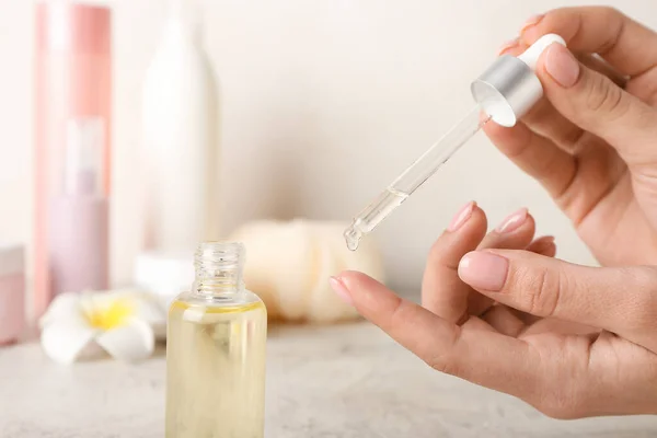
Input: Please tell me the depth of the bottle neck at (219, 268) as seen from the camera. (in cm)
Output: About 36.7 centimeters
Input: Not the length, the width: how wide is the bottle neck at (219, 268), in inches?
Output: About 0.7 inches
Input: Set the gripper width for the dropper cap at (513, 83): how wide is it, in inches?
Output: About 0.7 inches
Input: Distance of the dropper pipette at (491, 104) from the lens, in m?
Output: About 0.415 meters
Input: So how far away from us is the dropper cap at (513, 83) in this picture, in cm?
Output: About 40.1 centimeters
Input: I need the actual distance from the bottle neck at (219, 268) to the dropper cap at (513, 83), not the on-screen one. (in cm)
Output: About 11.5 centimeters
